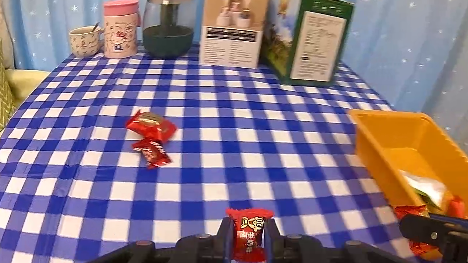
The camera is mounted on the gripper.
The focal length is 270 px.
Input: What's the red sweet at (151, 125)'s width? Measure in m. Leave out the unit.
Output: 0.04
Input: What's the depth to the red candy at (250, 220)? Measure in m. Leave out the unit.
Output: 0.15
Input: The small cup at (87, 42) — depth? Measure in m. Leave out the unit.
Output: 0.52
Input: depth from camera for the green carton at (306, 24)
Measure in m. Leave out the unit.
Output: 0.47
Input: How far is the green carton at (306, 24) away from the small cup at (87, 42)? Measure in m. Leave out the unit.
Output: 0.51
